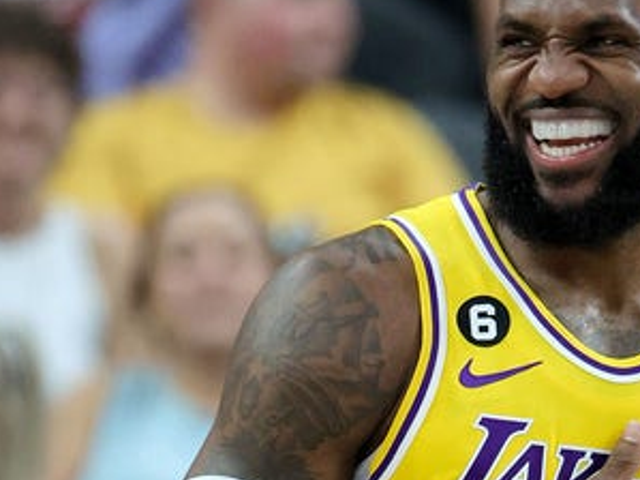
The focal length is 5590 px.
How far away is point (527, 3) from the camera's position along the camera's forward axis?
8.59m

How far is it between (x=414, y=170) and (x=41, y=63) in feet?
4.06

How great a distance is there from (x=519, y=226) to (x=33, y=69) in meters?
8.22

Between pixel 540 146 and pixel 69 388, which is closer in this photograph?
pixel 540 146

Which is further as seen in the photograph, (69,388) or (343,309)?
(69,388)

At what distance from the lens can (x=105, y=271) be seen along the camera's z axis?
16.8m

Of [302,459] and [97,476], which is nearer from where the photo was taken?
[302,459]

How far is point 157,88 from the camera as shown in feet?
57.2

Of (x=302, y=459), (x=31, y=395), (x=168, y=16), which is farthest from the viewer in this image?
(x=168, y=16)

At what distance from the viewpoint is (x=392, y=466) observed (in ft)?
27.8

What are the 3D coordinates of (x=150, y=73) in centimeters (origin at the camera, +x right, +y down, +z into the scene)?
(-56, -55, 1866)

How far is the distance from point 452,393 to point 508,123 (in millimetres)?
479

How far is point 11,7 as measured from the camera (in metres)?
17.1

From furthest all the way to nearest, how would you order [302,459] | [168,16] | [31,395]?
[168,16] → [31,395] → [302,459]

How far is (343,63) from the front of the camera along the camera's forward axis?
65.3ft

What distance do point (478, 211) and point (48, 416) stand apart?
22.8 feet

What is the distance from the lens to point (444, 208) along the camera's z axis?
8990mm

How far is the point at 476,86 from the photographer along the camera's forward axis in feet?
66.9

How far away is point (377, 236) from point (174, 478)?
6530 millimetres

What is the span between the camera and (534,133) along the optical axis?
8642 millimetres

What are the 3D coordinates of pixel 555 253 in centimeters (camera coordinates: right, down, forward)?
(37, 2, 888)

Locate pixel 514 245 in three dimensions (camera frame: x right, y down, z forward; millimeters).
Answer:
(310, 9, 8901)

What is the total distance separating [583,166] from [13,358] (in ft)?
21.0
